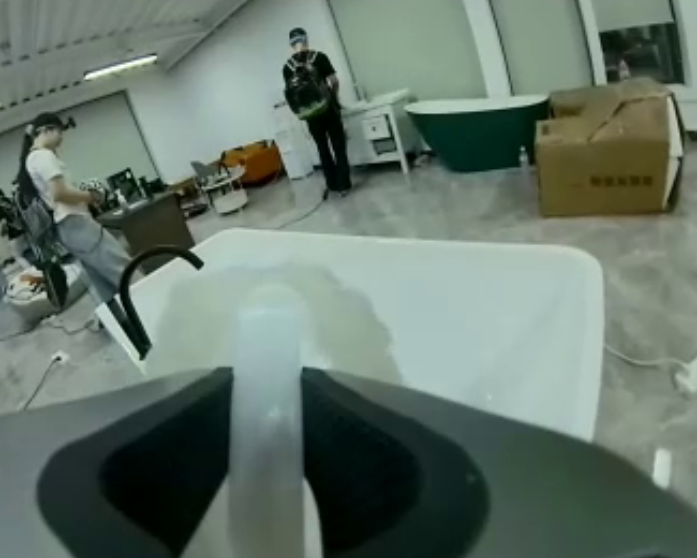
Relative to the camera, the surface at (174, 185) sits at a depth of 514.8 centimetres.
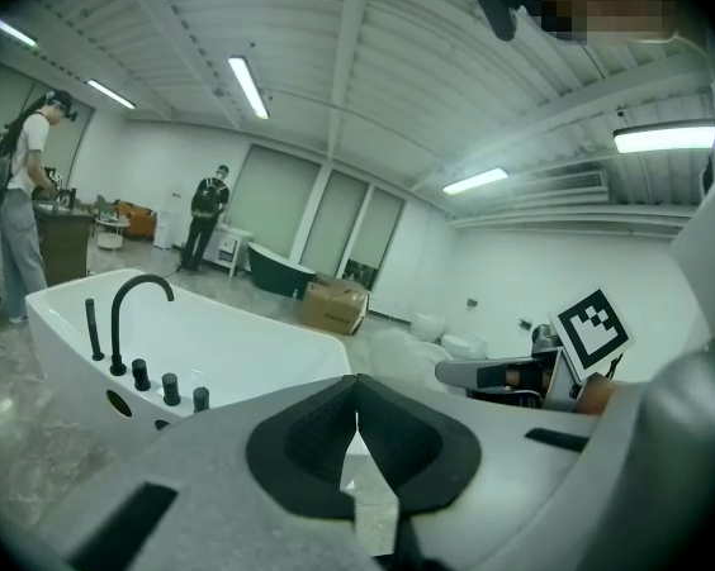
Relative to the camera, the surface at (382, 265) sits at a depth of 406.3 centimetres.
